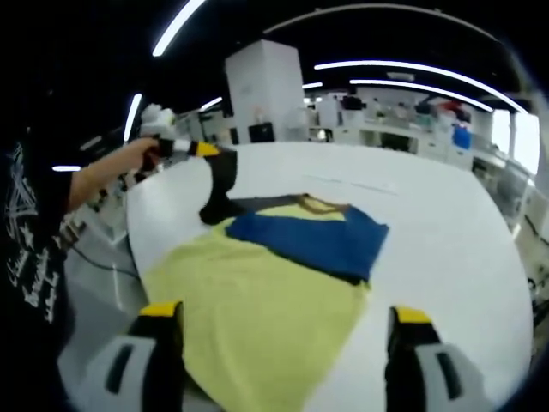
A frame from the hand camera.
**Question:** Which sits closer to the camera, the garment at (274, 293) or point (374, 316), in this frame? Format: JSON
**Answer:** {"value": "point (374, 316)"}

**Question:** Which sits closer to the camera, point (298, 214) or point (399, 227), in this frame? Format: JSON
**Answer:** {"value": "point (399, 227)"}

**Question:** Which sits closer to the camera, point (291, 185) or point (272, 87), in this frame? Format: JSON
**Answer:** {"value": "point (291, 185)"}

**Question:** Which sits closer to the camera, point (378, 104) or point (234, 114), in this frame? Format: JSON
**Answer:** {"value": "point (234, 114)"}

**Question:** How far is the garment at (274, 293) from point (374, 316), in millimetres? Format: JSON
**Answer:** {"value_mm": 140}

